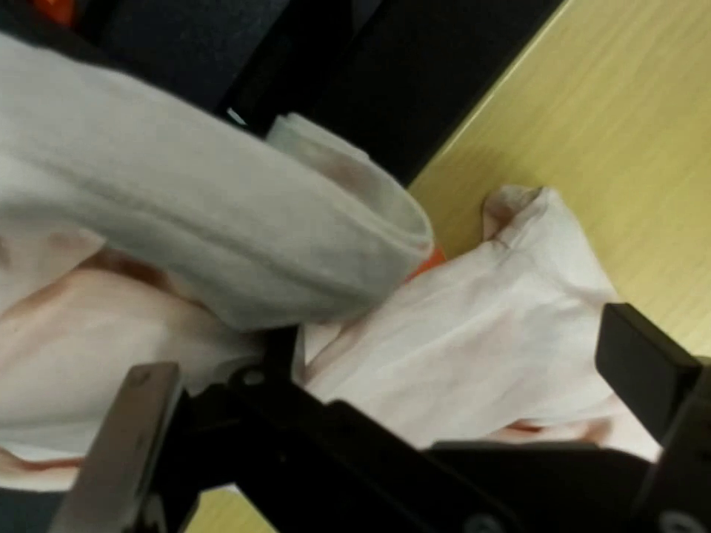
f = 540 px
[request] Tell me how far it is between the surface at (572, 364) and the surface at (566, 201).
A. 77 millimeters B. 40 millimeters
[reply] A
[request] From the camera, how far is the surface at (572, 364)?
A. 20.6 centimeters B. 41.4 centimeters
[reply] A
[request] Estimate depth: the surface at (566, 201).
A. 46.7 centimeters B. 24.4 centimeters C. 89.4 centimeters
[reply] B
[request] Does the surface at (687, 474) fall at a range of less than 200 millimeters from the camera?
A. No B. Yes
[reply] B
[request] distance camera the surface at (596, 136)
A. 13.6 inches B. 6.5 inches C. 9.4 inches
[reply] C
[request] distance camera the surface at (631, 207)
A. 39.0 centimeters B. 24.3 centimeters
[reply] B
